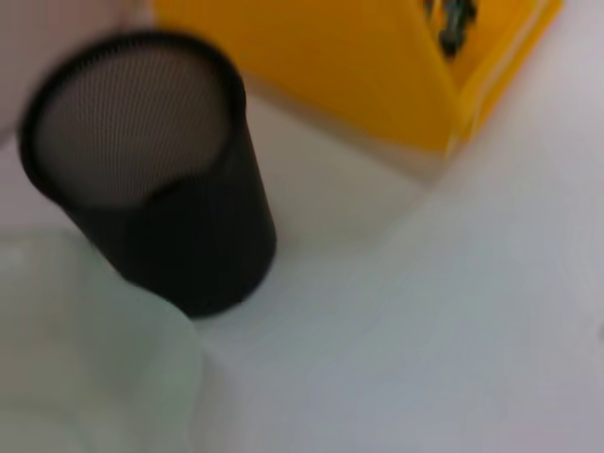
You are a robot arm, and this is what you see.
Range to the point at 491,124?

0.322 m

Has the point at 219,184 got more than 0.1 m of space between it and the camera?

yes

Is the point at 559,220 farther from the camera than the point at 196,260?

yes

Is the point at 125,430 less than 0.5 m from the camera?

yes

